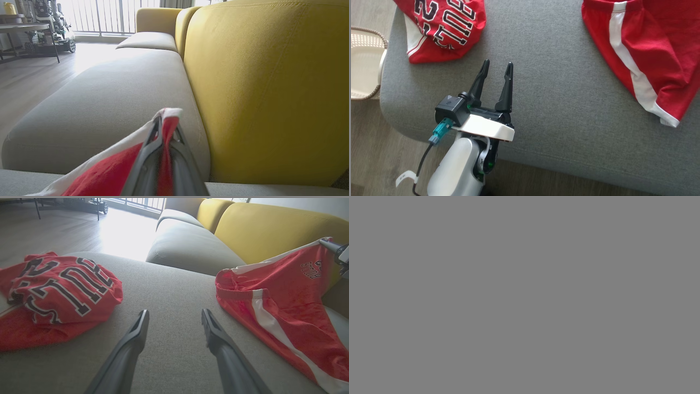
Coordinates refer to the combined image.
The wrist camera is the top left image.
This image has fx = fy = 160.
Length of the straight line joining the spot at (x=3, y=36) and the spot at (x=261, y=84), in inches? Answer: About 110.7in.
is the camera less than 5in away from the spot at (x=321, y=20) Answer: no
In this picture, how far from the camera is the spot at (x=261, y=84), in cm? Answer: 27.8cm, roughly.
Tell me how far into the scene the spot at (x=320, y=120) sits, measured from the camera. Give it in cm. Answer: I'd estimate 27.1cm.
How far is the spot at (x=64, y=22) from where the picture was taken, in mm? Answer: Close to 2077mm.
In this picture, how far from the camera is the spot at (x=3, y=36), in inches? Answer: Roughly 69.5in.
